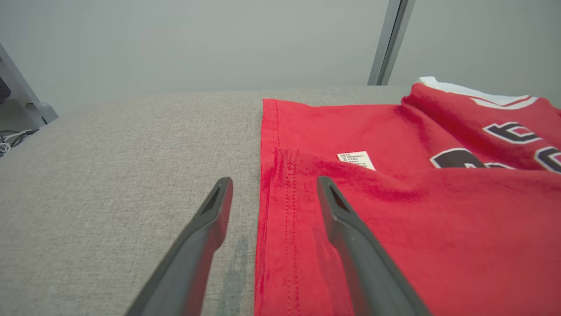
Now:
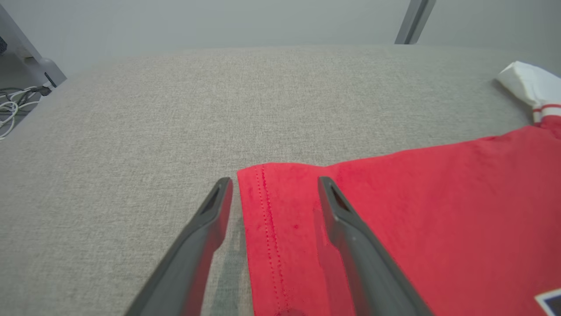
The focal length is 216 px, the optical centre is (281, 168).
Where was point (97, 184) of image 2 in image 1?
[59, 210]
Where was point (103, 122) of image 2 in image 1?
[79, 154]
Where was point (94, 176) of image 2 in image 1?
[58, 202]
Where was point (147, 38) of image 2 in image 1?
[141, 86]
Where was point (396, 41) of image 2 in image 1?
[368, 83]
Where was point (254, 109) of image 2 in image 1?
[221, 140]
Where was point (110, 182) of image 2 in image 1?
[72, 207]
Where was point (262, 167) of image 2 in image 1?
hidden
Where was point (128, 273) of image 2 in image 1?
[70, 295]
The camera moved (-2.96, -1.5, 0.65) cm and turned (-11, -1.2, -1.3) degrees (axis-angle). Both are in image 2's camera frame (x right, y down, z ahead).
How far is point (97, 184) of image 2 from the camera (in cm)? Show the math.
Same point in image 1: (59, 210)
Lens distortion: too large to triangulate
Estimated depth ~ 15.6 cm
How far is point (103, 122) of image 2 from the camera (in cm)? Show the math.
Same point in image 1: (79, 154)
Lens distortion: too large to triangulate
Estimated depth ~ 20.1 cm
